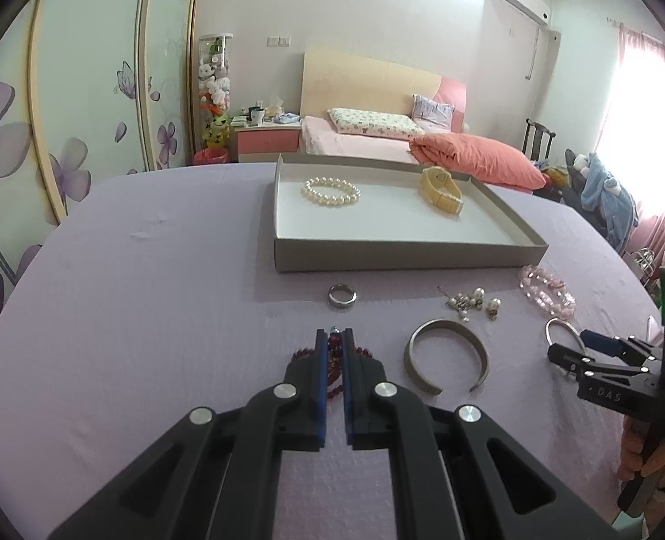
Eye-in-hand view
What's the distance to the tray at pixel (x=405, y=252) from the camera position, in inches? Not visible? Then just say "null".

approximately 9.1 in

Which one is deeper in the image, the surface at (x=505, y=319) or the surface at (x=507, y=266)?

the surface at (x=507, y=266)

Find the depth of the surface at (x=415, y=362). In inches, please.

approximately 7.0 in

